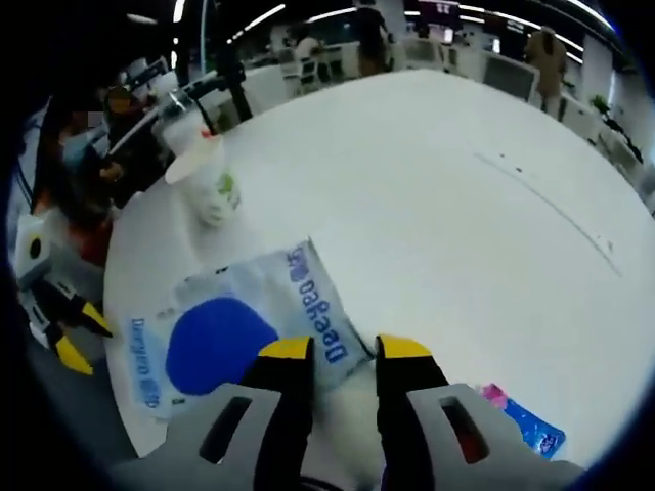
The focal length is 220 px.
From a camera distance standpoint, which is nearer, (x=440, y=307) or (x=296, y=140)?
(x=440, y=307)

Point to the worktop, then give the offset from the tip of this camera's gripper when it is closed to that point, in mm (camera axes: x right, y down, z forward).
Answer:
(439, 194), offset (91, -101, 68)

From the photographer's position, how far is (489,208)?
6.95 inches

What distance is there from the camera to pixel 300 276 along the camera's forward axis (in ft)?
0.513

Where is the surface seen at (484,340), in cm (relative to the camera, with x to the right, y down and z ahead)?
(10.1, 6.8, 11.2)

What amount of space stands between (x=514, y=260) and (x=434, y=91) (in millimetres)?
493

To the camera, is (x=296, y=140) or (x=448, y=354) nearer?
(x=448, y=354)

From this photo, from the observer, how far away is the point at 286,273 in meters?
0.160

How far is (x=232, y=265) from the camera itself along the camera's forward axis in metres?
0.175

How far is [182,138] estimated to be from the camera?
0.173 meters

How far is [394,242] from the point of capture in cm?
17.0

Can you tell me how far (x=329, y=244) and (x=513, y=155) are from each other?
0.999 feet

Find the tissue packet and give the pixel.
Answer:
(527, 425)

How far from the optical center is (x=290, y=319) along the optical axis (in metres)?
0.136

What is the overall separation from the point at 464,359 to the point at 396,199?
0.149 m

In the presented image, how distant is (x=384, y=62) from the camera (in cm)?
243.1

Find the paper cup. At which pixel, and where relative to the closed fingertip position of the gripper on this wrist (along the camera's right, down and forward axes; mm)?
(209, 178), offset (-122, -109, 32)

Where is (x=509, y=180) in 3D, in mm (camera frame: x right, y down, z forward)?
(211, -73, 197)

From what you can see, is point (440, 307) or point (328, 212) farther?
point (328, 212)

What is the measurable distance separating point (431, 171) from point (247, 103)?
527mm
